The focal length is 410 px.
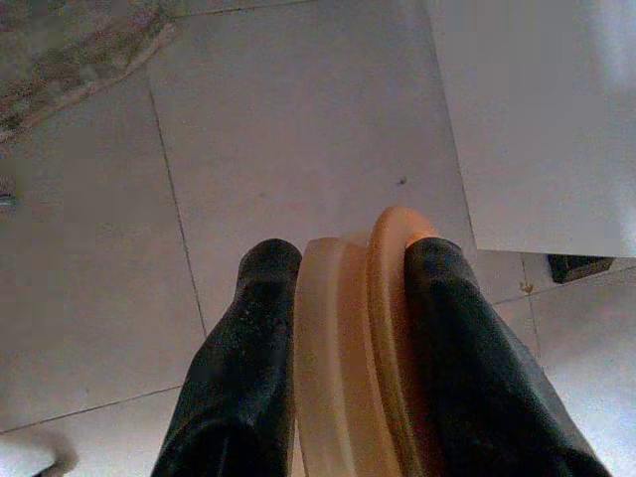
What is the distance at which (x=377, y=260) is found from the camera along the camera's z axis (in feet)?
0.267

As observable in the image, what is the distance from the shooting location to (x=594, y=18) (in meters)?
0.407

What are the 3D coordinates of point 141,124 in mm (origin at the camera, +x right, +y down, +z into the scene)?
(-275, -177, 618)

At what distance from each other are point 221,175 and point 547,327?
24.83 inches

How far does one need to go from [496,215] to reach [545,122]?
196 millimetres

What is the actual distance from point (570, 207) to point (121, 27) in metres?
0.676

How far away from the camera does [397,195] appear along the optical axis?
678 millimetres

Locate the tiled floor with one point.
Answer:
(298,129)

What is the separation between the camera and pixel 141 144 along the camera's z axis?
619 millimetres

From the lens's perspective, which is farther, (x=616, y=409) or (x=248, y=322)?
(x=616, y=409)

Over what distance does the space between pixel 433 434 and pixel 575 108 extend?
1.678ft

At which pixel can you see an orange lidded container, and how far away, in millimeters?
(357, 339), 71 millimeters

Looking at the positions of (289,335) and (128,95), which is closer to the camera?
(289,335)

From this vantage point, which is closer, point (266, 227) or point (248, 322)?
point (248, 322)

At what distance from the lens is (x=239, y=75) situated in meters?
0.639

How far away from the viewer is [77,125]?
0.604m

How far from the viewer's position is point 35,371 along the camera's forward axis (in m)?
0.599

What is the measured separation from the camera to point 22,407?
23.48 inches

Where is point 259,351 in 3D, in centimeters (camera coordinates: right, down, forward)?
(-0.9, 1.7, 6.1)
